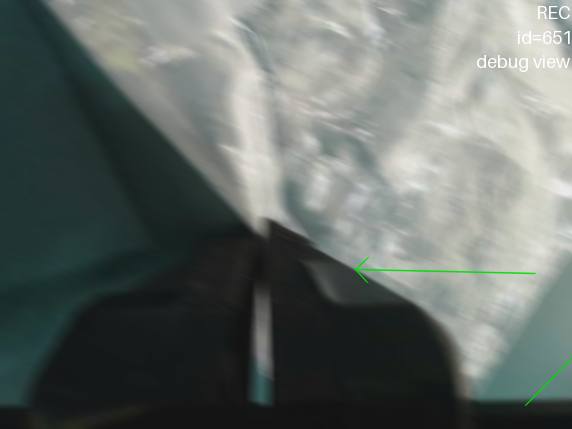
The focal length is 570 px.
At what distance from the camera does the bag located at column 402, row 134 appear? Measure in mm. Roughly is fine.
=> 172
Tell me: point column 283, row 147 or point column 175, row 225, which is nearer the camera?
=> point column 175, row 225
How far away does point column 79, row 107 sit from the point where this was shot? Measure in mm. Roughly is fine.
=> 97
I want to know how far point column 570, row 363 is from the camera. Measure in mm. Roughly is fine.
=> 276
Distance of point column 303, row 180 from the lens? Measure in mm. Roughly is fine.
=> 156
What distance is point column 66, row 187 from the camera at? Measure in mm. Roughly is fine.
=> 98
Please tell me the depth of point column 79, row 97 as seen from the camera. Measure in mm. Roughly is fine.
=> 98
